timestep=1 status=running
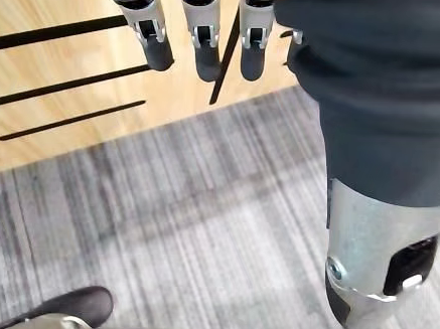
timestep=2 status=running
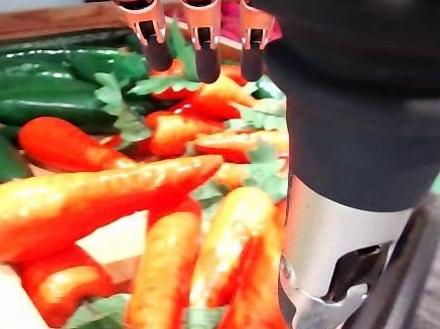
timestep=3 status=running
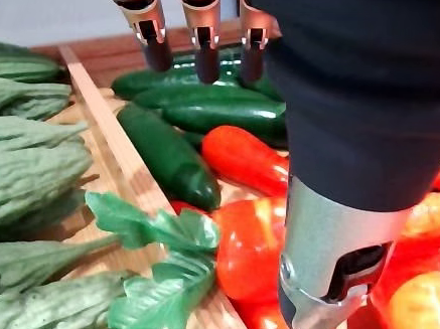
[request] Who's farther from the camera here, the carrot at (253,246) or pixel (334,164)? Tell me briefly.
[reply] The carrot at (253,246) sits farther back.
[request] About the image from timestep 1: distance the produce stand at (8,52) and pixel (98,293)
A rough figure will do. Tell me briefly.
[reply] Around 42 cm, point to point.
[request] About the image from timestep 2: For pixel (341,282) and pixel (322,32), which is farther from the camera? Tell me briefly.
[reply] I'd go with pixel (341,282).
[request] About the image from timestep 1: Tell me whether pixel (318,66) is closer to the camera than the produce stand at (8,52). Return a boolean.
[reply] True
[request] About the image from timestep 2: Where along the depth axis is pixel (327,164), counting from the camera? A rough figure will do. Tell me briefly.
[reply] Looks like 7 cm.
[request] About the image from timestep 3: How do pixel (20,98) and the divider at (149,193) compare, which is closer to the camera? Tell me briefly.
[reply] It's the divider at (149,193).
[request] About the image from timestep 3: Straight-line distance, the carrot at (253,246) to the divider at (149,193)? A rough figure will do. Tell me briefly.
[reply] Around 8 cm.
